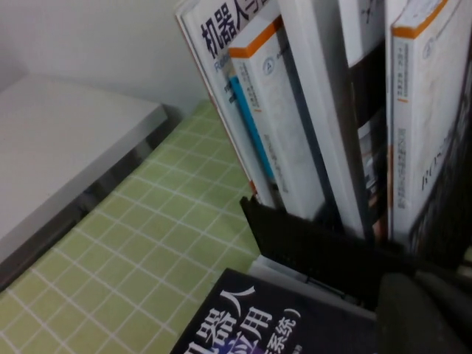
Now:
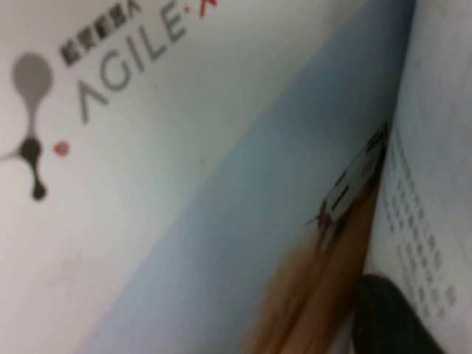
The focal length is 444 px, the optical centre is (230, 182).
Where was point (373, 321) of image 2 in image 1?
on the gripper
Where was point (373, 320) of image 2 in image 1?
on the gripper
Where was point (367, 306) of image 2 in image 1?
on the gripper
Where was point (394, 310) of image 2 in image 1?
on the gripper
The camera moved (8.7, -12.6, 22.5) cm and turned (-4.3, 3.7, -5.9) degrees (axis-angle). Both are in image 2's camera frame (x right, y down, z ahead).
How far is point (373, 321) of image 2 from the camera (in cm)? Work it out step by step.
Match in image 1: it moves with the camera, so can't triangulate
Estimated depth ~ 8.8 cm
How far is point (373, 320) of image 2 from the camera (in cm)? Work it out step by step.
Match in image 1: it moves with the camera, so can't triangulate
Estimated depth ~ 8.8 cm
